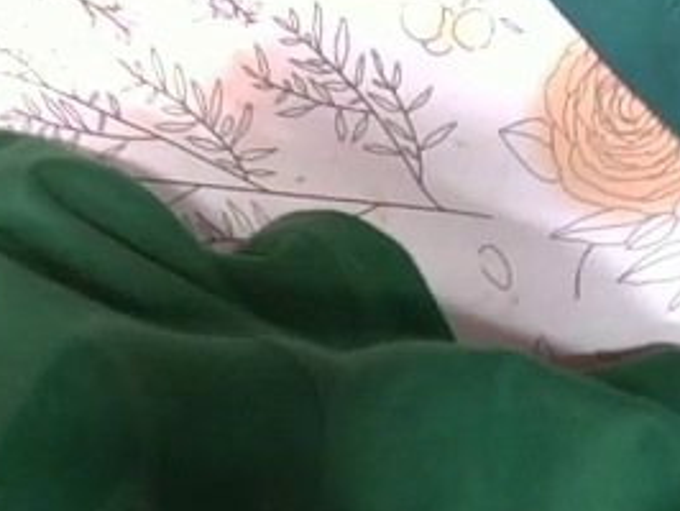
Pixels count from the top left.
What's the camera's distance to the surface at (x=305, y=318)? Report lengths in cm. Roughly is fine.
about 21 cm
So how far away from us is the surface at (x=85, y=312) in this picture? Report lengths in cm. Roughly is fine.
about 18 cm
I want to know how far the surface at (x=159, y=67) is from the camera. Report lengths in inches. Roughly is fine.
about 9 in
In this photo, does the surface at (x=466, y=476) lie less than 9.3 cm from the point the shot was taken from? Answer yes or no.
no
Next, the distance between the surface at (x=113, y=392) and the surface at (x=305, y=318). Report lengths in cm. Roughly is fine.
about 6 cm
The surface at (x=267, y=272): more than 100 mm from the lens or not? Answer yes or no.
yes
